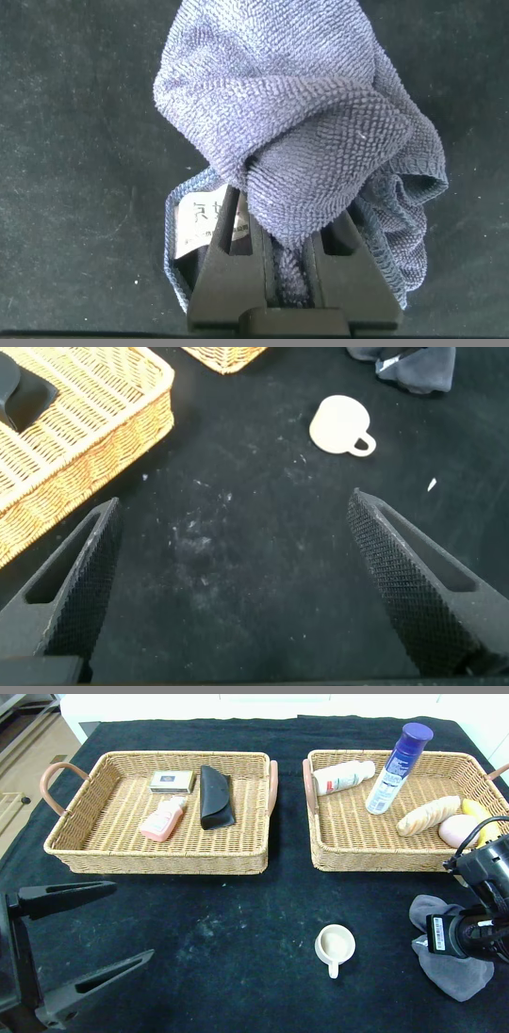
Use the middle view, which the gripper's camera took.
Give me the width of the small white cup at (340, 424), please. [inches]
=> 2.4 inches
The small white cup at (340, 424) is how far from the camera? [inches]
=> 12.9 inches
